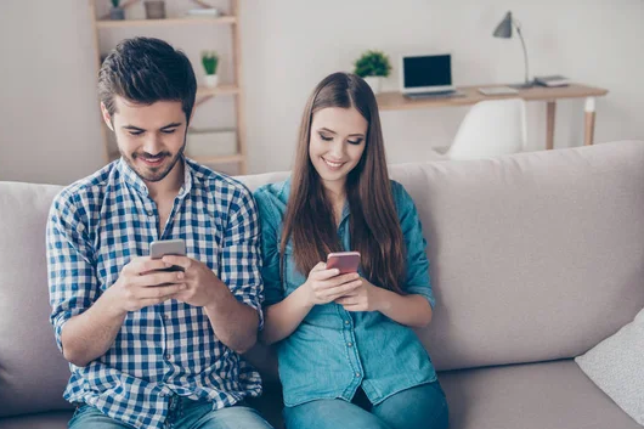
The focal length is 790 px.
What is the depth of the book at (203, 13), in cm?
393.8
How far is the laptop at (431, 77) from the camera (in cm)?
424.2
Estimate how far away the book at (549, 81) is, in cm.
432.8
